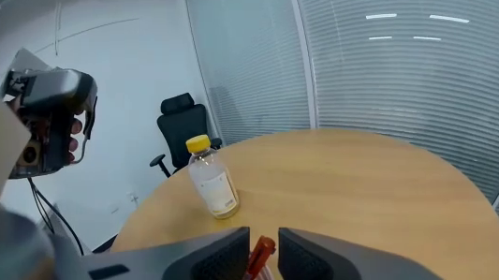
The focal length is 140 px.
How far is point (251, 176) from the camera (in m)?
0.43
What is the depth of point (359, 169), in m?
0.35
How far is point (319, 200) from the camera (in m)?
0.28
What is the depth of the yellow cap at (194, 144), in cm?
23.9
